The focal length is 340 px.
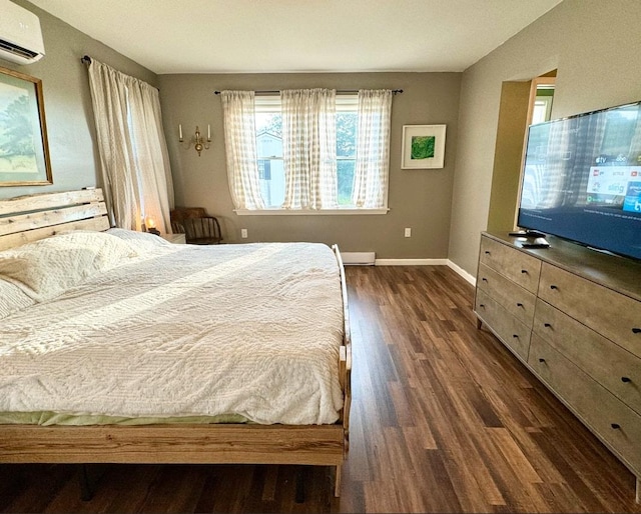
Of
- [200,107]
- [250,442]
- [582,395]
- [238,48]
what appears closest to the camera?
[250,442]

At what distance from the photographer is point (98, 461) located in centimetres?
136

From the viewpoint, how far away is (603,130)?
183 centimetres

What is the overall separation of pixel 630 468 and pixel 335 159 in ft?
12.7

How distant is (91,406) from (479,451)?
5.57 ft

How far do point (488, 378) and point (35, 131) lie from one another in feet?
11.8

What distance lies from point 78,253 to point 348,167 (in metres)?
3.28

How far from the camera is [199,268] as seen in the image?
244 centimetres

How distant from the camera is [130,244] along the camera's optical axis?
2771 mm

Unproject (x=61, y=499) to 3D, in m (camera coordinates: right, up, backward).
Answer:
(-1.07, -1.01, -1.43)

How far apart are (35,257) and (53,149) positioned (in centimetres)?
121

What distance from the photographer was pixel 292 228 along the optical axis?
472 cm

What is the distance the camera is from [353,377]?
7.38 feet

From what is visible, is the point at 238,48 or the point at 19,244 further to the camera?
the point at 238,48

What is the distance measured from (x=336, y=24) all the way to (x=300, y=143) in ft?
5.38

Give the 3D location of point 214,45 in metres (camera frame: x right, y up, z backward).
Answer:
(-1.03, 2.06, -3.34)

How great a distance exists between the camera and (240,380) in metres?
1.28

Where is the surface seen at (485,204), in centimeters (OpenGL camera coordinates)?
(176, 56, -367)

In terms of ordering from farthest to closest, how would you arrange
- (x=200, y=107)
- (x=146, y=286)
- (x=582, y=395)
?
(x=200, y=107), (x=146, y=286), (x=582, y=395)

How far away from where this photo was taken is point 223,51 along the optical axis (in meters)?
3.51

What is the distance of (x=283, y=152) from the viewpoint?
4.45m

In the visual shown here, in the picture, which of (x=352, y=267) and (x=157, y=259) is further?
(x=352, y=267)

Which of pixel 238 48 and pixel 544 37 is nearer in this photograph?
pixel 544 37
